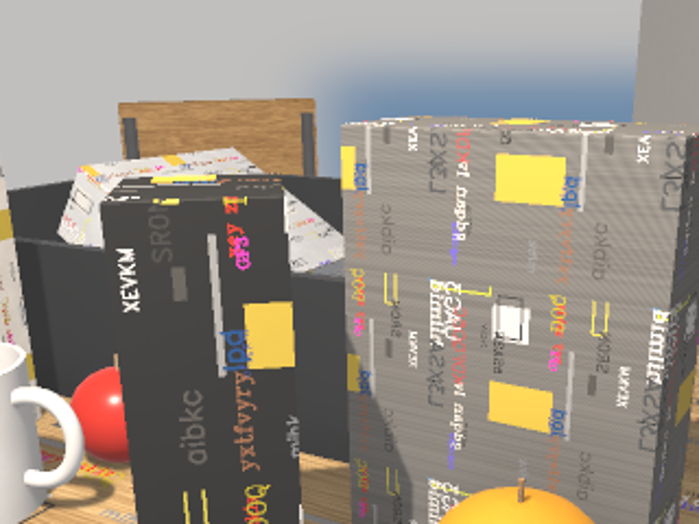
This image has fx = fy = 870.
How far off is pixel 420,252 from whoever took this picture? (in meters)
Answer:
0.406 meters.
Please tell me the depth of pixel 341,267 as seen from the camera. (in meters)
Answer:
0.813 meters.
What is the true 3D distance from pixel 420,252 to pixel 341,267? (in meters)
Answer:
0.410 meters.
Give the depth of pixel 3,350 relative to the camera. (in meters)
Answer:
0.525 meters.
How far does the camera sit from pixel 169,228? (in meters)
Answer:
0.327 meters.
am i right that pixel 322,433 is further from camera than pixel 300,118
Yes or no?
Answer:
No.
